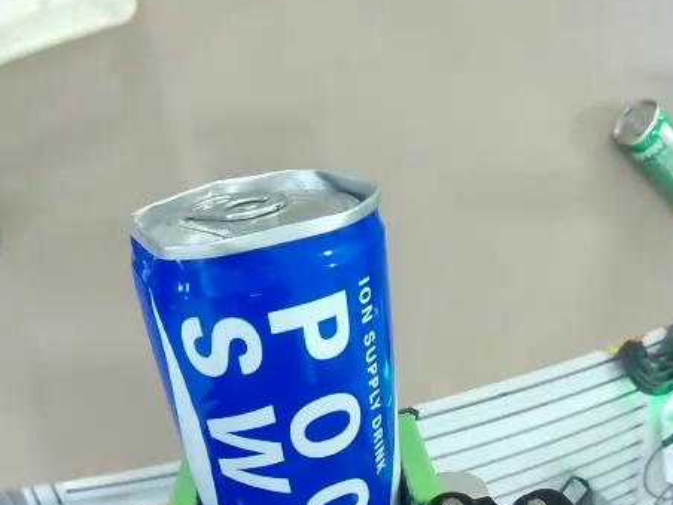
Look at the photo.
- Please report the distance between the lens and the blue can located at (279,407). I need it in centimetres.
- roughly 9.7 cm
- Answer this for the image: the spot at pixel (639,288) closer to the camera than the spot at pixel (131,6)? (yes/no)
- no
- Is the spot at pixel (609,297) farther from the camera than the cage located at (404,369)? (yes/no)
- cage not visible
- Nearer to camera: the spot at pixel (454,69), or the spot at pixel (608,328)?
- the spot at pixel (454,69)
